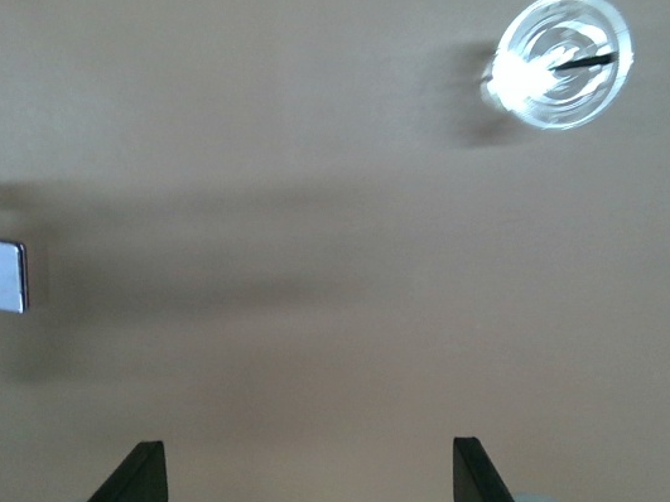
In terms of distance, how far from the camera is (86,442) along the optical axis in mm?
644

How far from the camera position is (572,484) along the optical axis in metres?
0.603

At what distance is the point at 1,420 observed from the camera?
0.646 m

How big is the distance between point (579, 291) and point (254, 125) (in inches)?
16.03

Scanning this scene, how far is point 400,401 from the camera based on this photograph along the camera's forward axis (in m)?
0.594

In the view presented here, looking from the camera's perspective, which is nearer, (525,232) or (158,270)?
(525,232)

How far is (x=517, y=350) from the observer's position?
567mm

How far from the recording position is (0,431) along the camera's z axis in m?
0.651

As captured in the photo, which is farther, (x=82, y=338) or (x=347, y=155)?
(x=82, y=338)

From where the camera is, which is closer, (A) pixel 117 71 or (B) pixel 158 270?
(A) pixel 117 71

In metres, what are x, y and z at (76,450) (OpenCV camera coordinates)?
(-0.349, 0.270, 0.649)

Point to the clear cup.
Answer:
(562, 59)

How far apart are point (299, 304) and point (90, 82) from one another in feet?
1.095

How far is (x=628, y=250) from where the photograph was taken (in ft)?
1.741

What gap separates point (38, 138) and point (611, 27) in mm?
570

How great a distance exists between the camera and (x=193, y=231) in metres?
0.564

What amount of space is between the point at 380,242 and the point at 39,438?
0.528 meters

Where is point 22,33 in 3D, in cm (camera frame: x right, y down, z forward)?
(-33.3, -23.1, 52.9)
